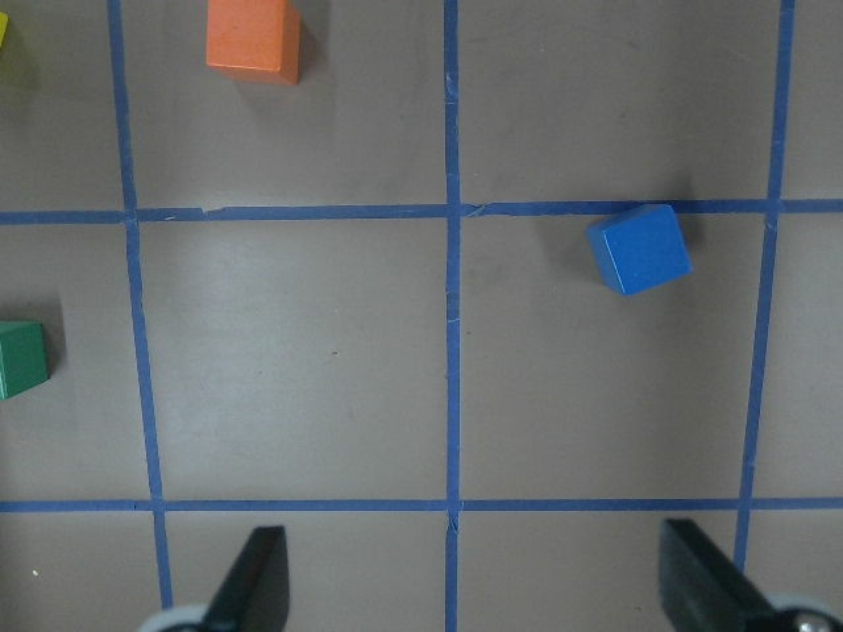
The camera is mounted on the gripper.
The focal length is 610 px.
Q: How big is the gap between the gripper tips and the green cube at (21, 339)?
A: 43.2 cm away.
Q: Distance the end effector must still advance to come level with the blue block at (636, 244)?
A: Approx. 25.6 cm.
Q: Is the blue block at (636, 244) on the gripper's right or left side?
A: Looks like right.
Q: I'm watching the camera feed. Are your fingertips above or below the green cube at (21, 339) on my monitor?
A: The fingertips appear below the green cube at (21, 339) in the image.
